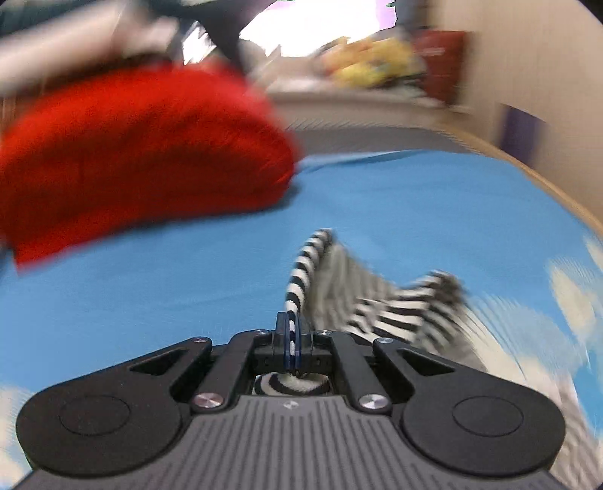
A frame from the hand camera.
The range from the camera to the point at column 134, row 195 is 343 mm.
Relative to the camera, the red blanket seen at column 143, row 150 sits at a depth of 298 mm.
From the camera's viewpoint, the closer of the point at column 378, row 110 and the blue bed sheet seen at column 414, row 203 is the blue bed sheet seen at column 414, row 203.
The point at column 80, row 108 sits 245 mm from the camera.
